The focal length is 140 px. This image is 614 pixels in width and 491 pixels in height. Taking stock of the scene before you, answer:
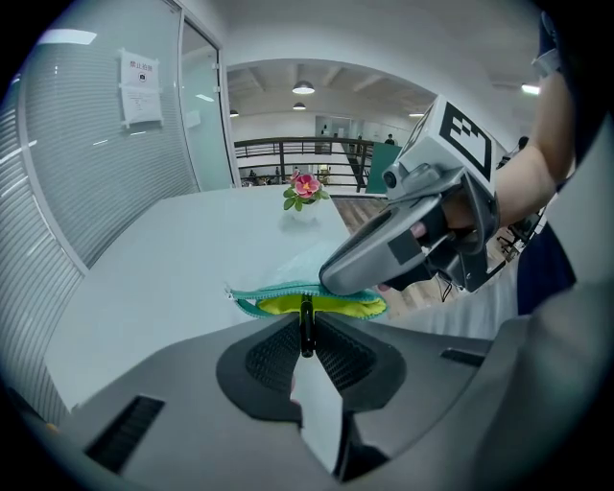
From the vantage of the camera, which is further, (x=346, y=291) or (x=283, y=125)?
(x=283, y=125)

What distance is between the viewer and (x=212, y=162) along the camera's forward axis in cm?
164.6

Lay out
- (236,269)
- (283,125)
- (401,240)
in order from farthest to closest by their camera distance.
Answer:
1. (283,125)
2. (236,269)
3. (401,240)

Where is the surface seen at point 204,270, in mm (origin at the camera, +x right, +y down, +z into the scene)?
(-225, 65, 282)

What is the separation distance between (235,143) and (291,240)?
2575 mm

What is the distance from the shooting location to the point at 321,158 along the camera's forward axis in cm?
271.4

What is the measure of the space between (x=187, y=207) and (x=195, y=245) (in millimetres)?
337

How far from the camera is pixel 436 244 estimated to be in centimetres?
8.3

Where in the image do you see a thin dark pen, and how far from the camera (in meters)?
[307,316], 0.107 meters

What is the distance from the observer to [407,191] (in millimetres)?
111

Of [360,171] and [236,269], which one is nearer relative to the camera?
[236,269]

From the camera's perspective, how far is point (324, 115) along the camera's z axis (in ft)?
11.95

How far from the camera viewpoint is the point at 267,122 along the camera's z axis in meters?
3.60

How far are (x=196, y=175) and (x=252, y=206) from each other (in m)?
1.05

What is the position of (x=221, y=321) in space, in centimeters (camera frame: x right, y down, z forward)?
(-14.0, 13.3, 20.3)

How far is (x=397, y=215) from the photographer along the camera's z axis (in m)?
0.10

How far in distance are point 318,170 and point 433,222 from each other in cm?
303.7

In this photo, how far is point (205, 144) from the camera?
1.48 metres
